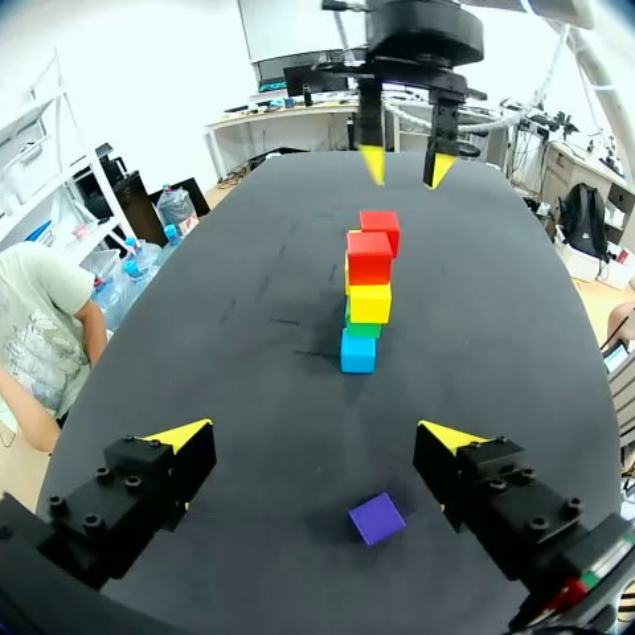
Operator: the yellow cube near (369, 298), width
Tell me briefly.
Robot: 1.2 inches wide.
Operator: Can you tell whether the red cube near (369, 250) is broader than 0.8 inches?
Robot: yep
